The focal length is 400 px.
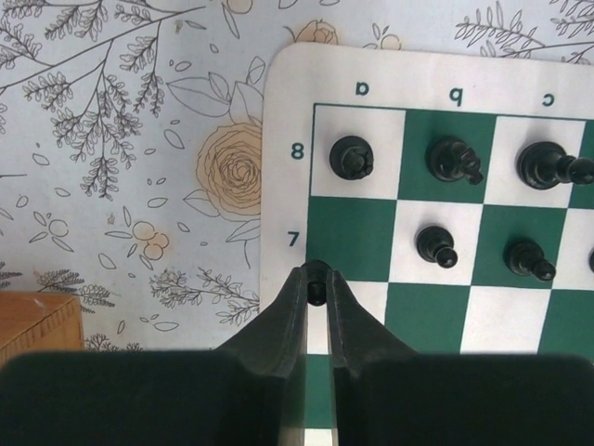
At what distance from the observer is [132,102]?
0.540ft

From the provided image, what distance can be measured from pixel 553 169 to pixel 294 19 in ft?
0.377

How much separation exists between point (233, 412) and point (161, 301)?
0.524 ft

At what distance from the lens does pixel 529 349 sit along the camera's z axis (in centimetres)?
17.7

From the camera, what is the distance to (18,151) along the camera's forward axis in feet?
0.564

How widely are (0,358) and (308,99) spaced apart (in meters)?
0.143

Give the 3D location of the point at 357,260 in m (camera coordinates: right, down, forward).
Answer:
(0.027, 0.016, 0.173)

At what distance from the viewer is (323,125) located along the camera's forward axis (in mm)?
160

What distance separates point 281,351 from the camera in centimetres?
7.5

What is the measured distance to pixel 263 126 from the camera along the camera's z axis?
0.163 m

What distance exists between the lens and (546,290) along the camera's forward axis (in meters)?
0.171

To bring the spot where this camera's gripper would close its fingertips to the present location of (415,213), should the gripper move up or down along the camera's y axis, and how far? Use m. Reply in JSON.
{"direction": "up", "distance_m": 0.024}

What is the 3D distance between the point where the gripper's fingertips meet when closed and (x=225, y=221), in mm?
51

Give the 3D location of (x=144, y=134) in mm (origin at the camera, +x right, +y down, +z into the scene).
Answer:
(-62, -36, 167)

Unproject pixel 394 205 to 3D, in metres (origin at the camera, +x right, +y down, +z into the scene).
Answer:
(0.041, -0.007, 0.166)

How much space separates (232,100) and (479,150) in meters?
0.102

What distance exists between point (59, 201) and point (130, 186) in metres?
0.031

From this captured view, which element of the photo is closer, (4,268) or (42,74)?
(42,74)

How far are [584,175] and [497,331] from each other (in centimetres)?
8.2

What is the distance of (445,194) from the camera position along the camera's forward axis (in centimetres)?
16.4

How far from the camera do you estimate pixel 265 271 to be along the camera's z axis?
0.176 metres

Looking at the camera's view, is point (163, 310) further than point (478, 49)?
Yes

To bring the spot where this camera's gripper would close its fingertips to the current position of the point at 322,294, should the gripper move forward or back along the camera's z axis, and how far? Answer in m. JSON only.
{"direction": "back", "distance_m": 0.019}

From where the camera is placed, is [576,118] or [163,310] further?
[163,310]

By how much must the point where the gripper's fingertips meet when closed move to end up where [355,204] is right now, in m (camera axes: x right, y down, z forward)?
(0.016, -0.028, 0.018)
